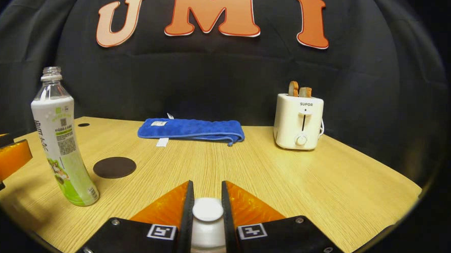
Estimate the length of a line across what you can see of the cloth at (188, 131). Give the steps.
Actual span ≈ 34.8 cm
Edges: (138, 130), (243, 133)
Apparent span = √((243 - 138)² + (133 - 130)²) = 105 px
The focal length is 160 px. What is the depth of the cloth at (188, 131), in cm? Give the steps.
Depth = focal length × actual span / apparent span = 160 × 34.8 / 105 = 53.0 cm
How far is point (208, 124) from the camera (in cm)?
59.8
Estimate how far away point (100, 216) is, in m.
0.15
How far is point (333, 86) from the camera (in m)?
0.54
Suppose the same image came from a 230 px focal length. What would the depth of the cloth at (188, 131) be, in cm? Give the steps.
Depth = focal length × actual span / apparent span = 230 × 34.8 / 105 = 76.2 cm
